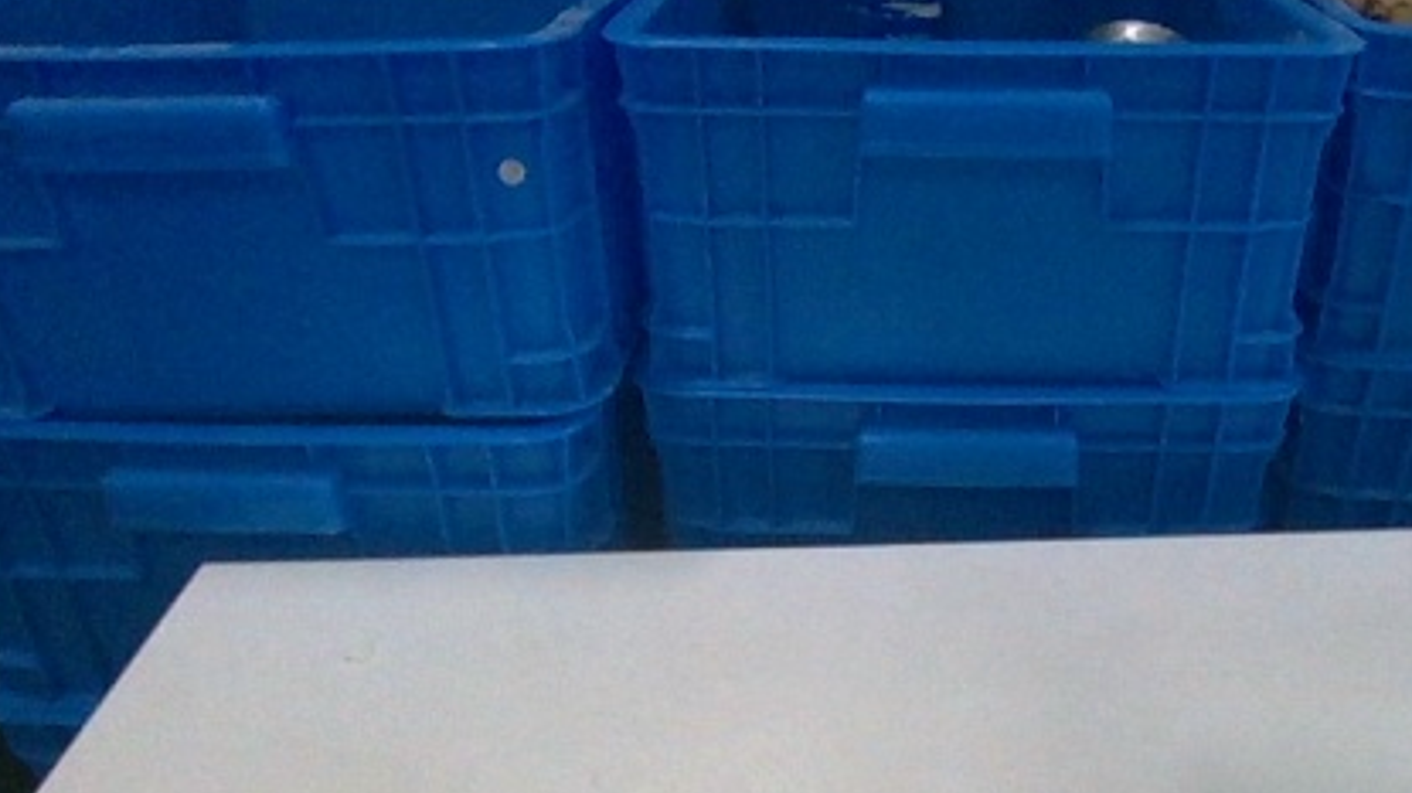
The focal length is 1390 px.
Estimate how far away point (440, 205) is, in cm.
55.0
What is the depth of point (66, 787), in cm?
48.0
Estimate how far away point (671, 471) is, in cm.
66.6
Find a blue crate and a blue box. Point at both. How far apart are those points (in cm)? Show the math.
Blue crate: at (1005, 202), depth ≈ 59.5 cm
Blue box: at (83, 525), depth ≈ 61.7 cm
Gap across the image ≈ 43.5 cm
Depth gap = 61.7 - 59.5 = 2.2 cm
Straight-line distance = √(gap across the image² + depth gap²) = √(43.5² + 2.2²) = 43.6 cm
